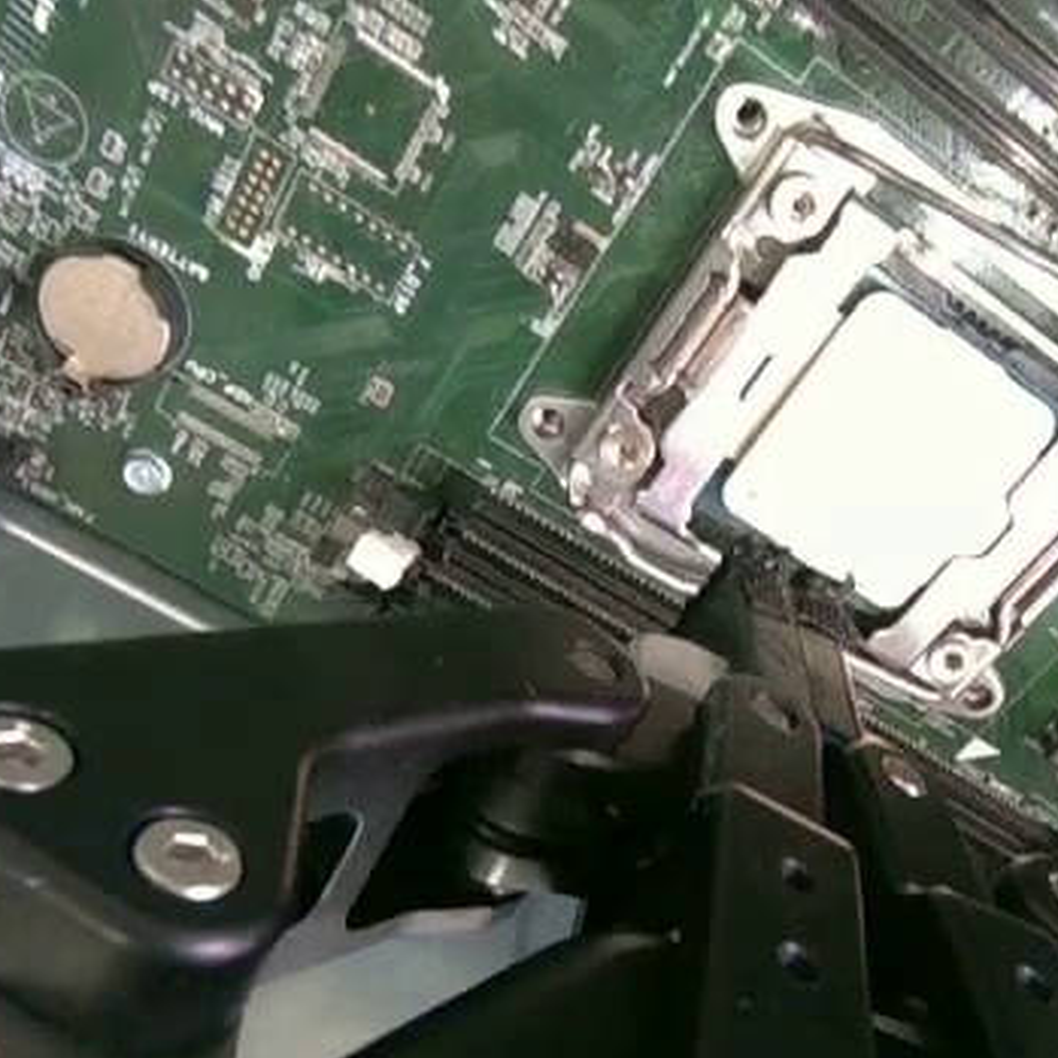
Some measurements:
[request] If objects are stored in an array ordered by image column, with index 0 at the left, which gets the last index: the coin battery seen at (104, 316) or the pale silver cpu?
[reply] the pale silver cpu
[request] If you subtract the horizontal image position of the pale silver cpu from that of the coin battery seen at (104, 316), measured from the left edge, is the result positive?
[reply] no
